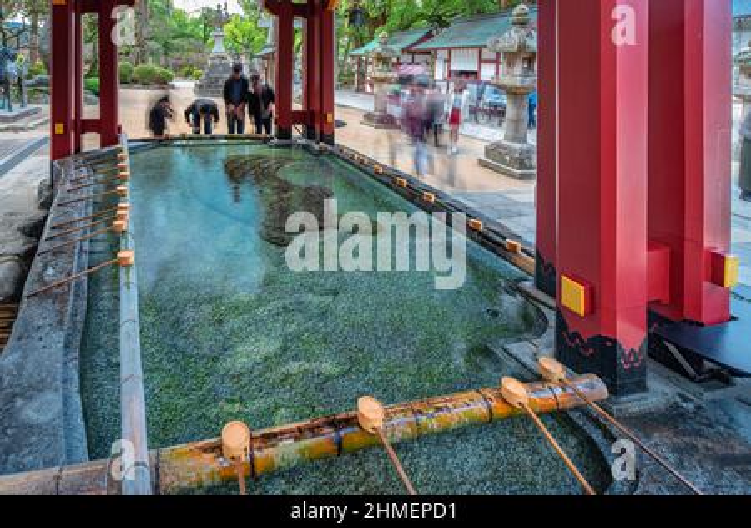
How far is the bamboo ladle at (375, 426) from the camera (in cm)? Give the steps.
Endpoints: (370, 395), (409, 493)
True size ≈ 33.4 cm
Size in pixels = sqrt((409 - 370)^2 + (493 - 395)^2) = 105 px
Focal length ≈ 620 px
Distance = focal length * true size / size in pixels = 620 * 33.4 / 105 = 197.2 cm
